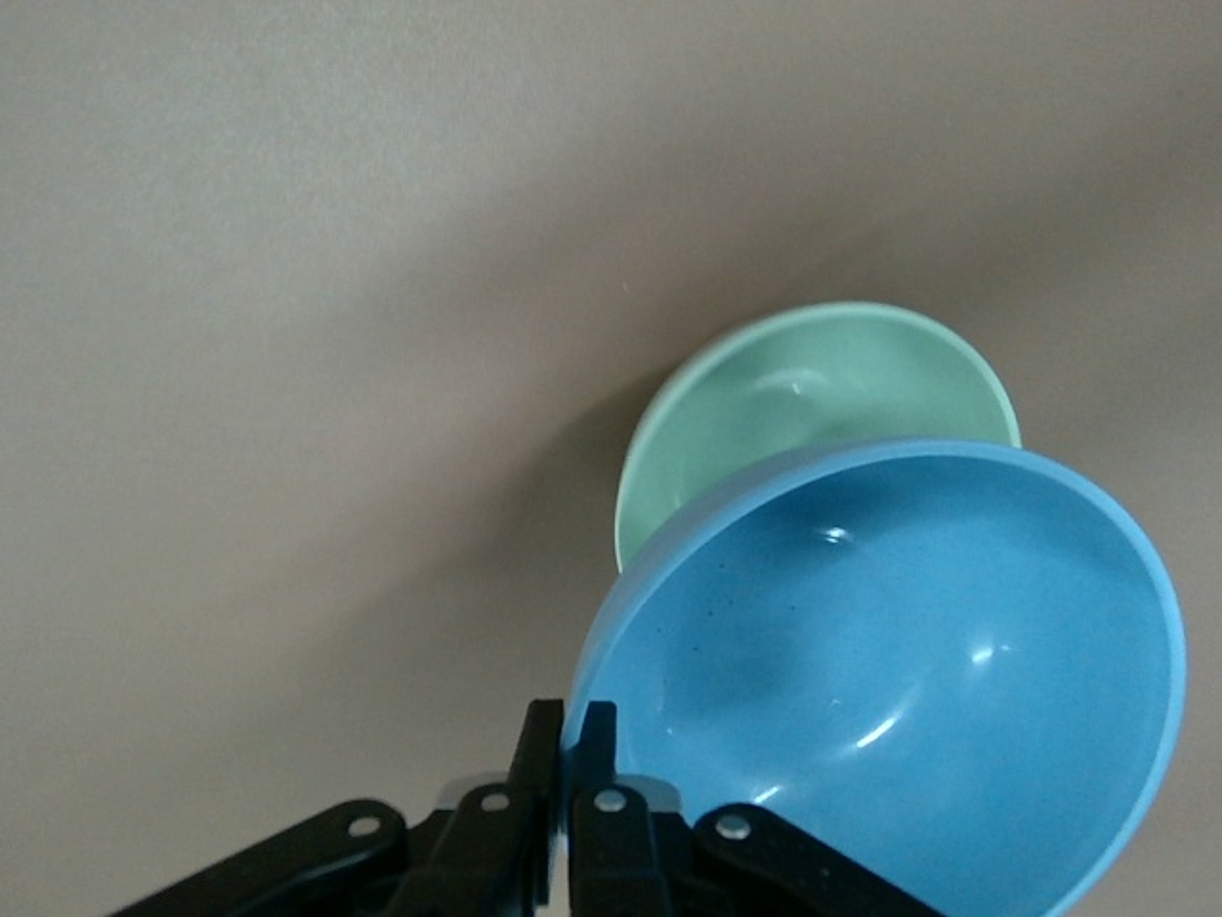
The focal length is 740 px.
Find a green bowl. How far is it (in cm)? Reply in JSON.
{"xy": [833, 373], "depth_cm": 25.5}
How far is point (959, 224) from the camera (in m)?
0.264
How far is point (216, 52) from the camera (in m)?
0.212
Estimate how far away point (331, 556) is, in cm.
27.2
